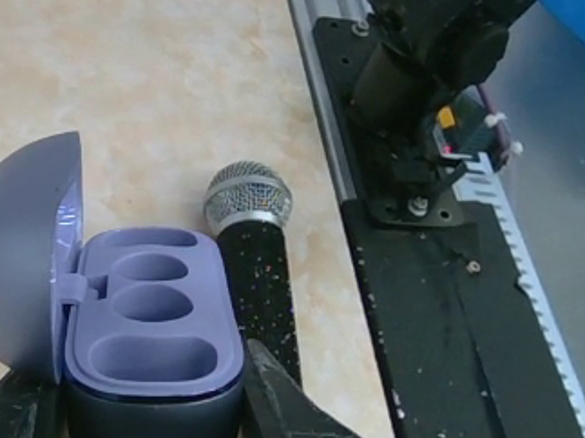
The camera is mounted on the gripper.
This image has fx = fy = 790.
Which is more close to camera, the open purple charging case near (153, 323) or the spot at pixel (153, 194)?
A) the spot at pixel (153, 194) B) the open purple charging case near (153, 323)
B) the open purple charging case near (153, 323)
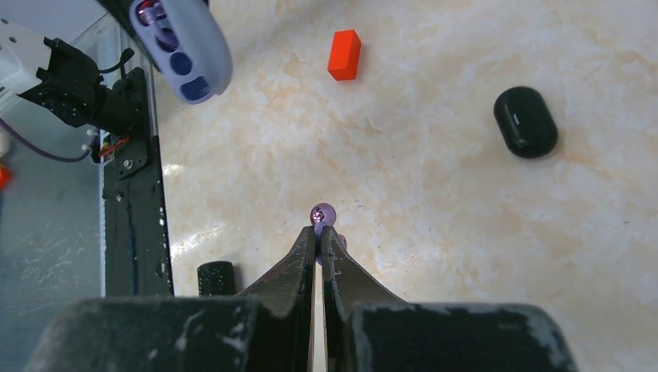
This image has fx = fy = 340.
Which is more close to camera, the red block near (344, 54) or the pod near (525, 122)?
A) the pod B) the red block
A) the pod
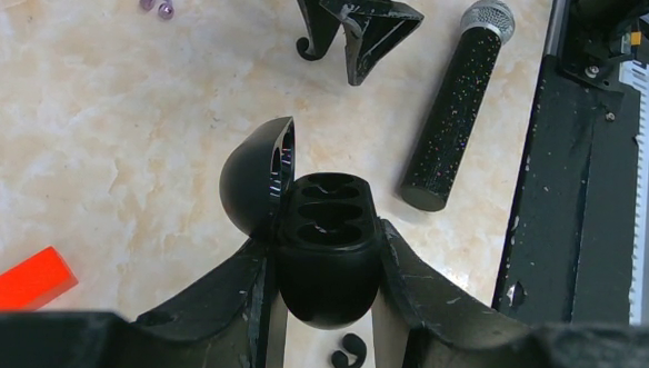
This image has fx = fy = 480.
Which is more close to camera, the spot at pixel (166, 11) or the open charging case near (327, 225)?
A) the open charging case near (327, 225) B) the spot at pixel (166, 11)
A) the open charging case near (327, 225)
